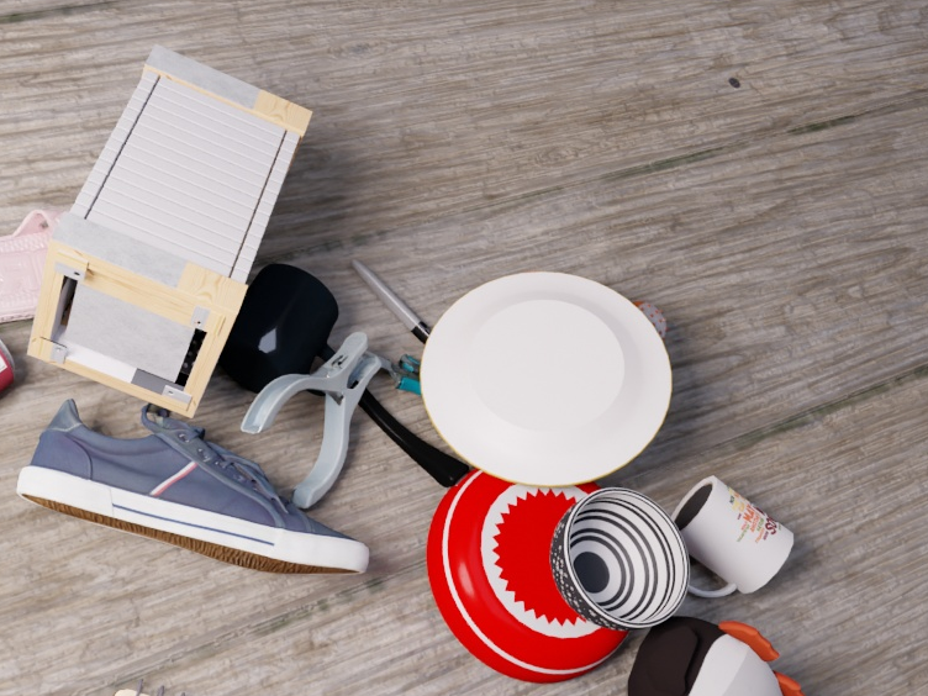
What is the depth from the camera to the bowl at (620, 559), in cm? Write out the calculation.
Edge pixels: (619, 487), (619, 630)
True size across the view ≈ 12.3 cm
Apparent size = 630 - 487 = 143 px
Focal length ≈ 1130 px
Distance = focal length · true size / apparent size = 1130 · 12.3 / 143 = 97.2 cm
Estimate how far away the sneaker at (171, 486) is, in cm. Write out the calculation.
Edge pixels: (35, 448), (368, 548)
True size across the view ≈ 29.1 cm
Apparent size = √((368 - 35)² + (548 - 448)²) = 348 px
Distance = focal length · true size / apparent size = 1130 · 29.1 / 348 = 94.5 cm
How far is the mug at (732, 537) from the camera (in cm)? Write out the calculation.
Edge pixels: (676, 507), (773, 577)
True size across the view ≈ 11.5 cm
Apparent size = √((773 - 676)² + (577 - 507)²) = 120 px
Distance = focal length · true size / apparent size = 1130 · 11.5 / 120 = 108.3 cm
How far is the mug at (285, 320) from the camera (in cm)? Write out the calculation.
Edge pixels: (302, 269), (252, 392)
True size across the view ≈ 12.2 cm
Apparent size = √((302 - 252)² + (392 - 269)²) = 133 px
Distance = focal length · true size / apparent size = 1130 · 12.2 / 133 = 103.7 cm
